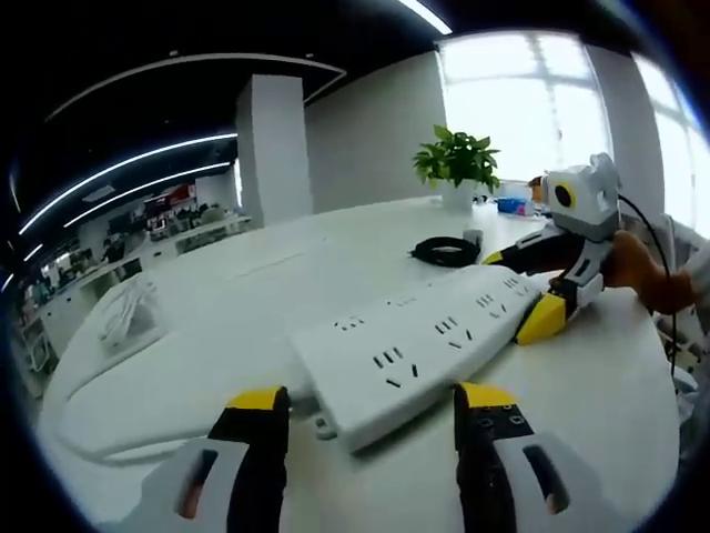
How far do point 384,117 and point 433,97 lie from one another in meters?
0.62

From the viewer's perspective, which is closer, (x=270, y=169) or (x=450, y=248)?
(x=450, y=248)

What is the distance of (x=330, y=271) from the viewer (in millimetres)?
346

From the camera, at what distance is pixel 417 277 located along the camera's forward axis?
0.30 metres

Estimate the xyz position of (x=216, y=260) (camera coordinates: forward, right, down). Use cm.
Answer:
(49.6, -35.9, -3.9)

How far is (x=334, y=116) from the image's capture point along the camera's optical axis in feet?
8.41

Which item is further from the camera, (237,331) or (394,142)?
(394,142)

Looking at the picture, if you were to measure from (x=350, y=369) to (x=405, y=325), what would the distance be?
0.156ft

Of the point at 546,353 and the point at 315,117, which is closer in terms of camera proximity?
the point at 546,353

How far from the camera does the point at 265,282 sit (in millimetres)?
330

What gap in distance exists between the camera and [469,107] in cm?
154.8

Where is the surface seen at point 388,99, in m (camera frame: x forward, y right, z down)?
(1.993, 0.276, -1.901)

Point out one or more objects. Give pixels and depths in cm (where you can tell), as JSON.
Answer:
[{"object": "white desk", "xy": [254, 294], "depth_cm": 29.4}, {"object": "white power strip", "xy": [416, 347], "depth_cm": 13.0}, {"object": "white cord", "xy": [121, 312]}, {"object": "white pillar", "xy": [270, 150], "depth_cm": 228.7}, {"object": "coiled black cable", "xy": [444, 253]}, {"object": "potted plant", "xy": [456, 166], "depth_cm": 79.0}]

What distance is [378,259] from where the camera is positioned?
38.0 cm

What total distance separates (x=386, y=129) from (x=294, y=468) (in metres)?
2.69

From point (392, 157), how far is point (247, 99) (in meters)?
1.95

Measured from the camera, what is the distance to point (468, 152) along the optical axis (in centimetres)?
75.8

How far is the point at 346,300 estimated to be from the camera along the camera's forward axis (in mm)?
258
